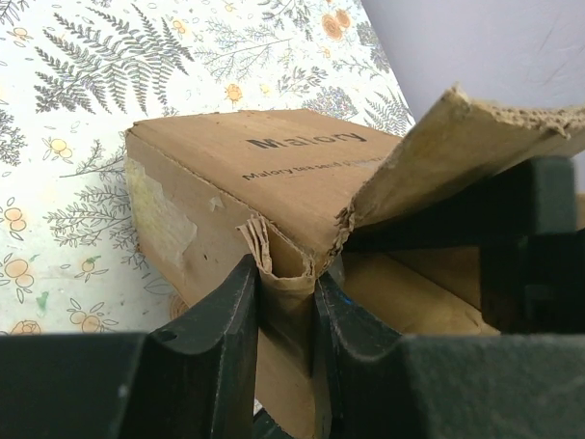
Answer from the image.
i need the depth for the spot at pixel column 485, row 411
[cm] 3.0
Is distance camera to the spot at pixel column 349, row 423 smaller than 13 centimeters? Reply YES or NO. YES
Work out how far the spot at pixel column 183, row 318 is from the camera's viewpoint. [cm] 8.7
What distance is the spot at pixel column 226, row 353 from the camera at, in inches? 2.9
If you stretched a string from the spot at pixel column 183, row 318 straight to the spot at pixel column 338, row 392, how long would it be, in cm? 3.9
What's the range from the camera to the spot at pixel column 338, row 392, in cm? 7.1
